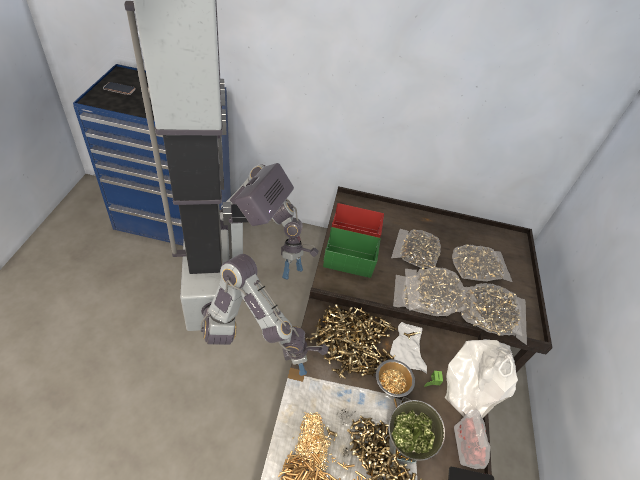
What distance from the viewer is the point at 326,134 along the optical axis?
2754mm

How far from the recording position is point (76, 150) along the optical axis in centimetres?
324.9

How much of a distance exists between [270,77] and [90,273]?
163.5 centimetres

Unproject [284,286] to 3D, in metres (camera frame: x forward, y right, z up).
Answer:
(2.938, -0.230, -0.301)

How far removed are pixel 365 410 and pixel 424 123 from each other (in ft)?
5.349

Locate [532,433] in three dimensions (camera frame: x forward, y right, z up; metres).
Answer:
(2.474, 1.160, -1.056)

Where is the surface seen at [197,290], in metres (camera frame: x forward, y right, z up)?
(1.460, -0.395, -0.163)

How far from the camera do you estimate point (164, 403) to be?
2352 millimetres

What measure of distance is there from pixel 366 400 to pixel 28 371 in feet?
6.032

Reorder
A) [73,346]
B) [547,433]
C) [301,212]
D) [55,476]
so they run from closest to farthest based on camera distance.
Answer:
[55,476], [547,433], [73,346], [301,212]

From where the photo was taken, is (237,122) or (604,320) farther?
(237,122)

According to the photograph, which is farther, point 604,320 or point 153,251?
point 153,251

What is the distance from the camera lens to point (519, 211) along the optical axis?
9.464 ft

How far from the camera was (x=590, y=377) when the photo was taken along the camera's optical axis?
208.8 cm

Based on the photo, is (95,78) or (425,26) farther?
(95,78)

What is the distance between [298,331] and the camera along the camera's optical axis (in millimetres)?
1351

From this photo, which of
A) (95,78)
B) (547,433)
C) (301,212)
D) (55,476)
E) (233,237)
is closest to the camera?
(233,237)

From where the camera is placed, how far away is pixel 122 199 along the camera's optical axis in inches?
112.00

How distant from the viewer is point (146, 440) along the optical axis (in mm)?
2223

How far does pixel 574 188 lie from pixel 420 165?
89.3cm

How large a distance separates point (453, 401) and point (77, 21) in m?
2.742

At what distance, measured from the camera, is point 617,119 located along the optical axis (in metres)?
2.342

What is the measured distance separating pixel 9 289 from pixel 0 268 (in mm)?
182
